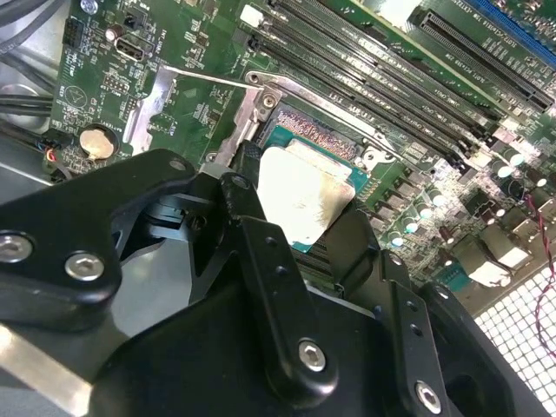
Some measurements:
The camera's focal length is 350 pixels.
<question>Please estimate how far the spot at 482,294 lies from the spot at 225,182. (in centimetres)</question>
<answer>22.5 cm</answer>
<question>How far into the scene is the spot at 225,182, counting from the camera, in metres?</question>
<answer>0.108 m</answer>
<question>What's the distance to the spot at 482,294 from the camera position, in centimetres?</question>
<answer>24.5 cm</answer>
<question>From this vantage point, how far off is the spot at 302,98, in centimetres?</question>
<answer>19.2 cm</answer>
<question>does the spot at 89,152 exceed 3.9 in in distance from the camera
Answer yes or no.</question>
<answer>yes</answer>
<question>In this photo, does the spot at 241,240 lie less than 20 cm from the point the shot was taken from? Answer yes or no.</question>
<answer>yes</answer>
